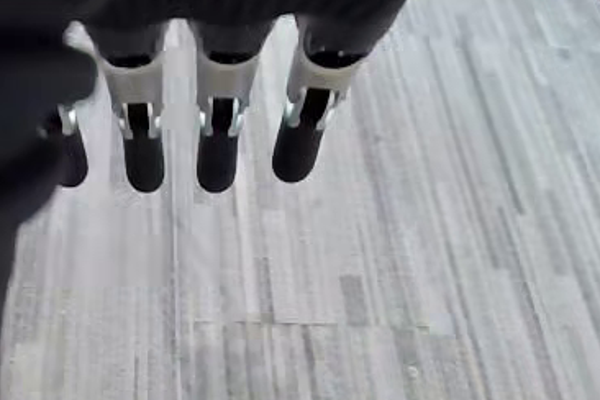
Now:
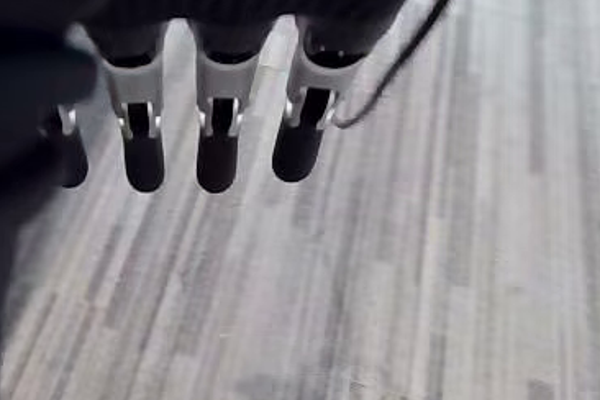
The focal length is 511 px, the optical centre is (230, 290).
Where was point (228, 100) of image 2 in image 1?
on the gripper
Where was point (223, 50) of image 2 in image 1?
on the gripper
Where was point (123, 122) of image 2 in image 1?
on the gripper
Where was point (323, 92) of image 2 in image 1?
on the gripper
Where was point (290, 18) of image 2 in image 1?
on the gripper
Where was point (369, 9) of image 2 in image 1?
on the gripper
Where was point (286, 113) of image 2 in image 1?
on the gripper
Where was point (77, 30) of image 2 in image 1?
on the gripper
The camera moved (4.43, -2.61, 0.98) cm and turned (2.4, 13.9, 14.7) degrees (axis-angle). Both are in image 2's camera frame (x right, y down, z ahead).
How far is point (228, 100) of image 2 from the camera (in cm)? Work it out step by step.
In image 1: it moves with the camera, so can't triangulate
Depth: about 16.2 cm
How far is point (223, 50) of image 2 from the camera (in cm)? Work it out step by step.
In image 1: it moves with the camera, so can't triangulate
Depth: about 12.8 cm
